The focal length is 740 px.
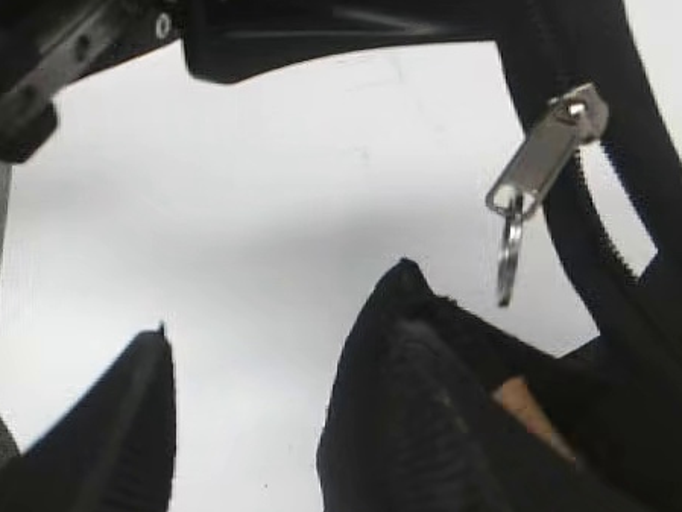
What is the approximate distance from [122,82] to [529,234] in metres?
0.26

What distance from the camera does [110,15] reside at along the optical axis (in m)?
0.12

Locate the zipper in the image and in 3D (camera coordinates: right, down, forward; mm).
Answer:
(580, 190), at (43, -12, 138)

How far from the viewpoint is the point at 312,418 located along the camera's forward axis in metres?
0.33

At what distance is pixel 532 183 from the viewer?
130 mm

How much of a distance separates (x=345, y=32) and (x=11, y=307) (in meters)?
0.30

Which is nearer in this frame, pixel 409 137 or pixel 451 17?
pixel 451 17

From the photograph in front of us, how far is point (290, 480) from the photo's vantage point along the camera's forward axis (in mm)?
312

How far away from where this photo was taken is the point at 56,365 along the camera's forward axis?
351 mm

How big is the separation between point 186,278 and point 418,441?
0.928ft

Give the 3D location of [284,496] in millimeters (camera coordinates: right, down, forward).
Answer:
(-23, 99, 309)

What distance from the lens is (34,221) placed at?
400 millimetres

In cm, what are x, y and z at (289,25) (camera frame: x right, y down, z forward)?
(-0.9, -4.2, 13.4)

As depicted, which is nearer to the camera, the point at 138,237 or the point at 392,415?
the point at 392,415

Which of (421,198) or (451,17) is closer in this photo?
(451,17)

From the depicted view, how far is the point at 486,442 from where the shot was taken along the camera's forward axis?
87 mm

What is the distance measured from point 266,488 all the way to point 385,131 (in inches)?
7.84

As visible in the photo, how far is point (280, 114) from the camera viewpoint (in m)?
0.42
